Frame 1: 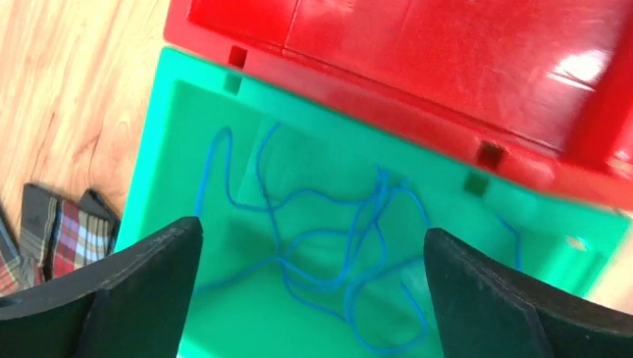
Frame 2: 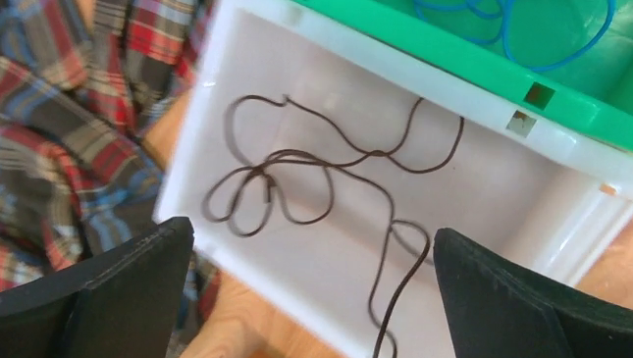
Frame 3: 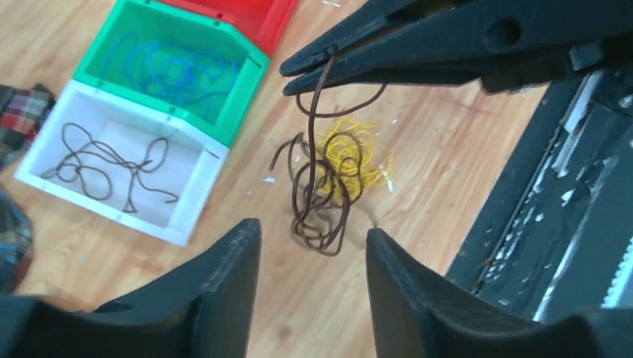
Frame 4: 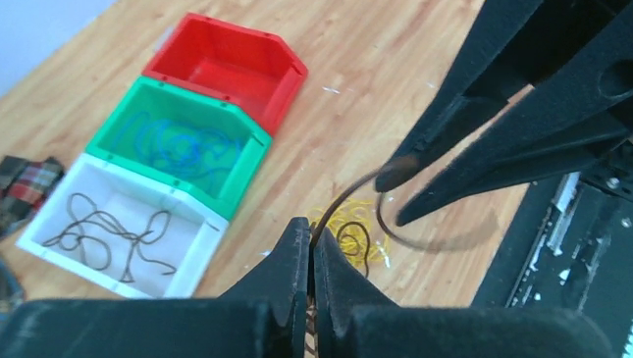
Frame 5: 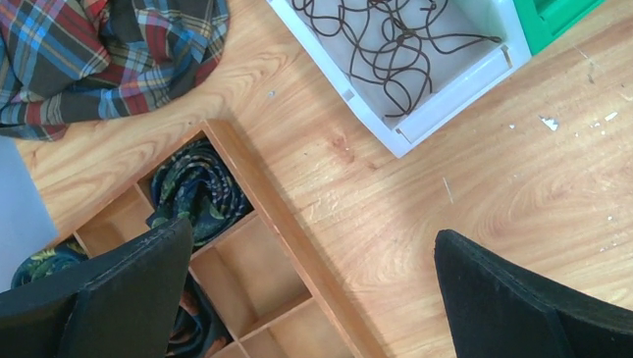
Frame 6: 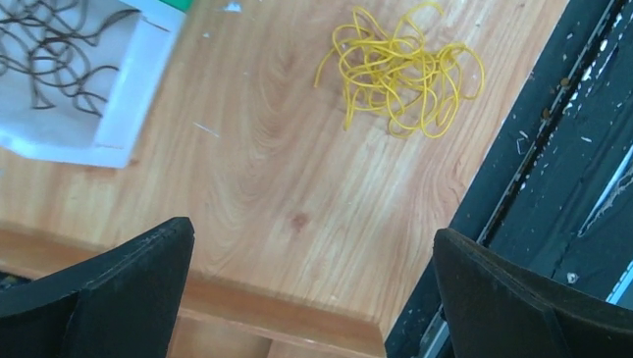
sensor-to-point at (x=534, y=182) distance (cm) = 34.6
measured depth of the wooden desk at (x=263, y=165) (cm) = 34.0
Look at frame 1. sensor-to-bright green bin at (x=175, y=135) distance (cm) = 17.1
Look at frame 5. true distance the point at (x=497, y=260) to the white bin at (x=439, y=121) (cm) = 22.3
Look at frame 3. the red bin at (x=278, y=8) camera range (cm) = 51.4
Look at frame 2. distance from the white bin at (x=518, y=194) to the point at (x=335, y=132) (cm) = 10.1
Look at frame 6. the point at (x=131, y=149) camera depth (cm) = 30.7
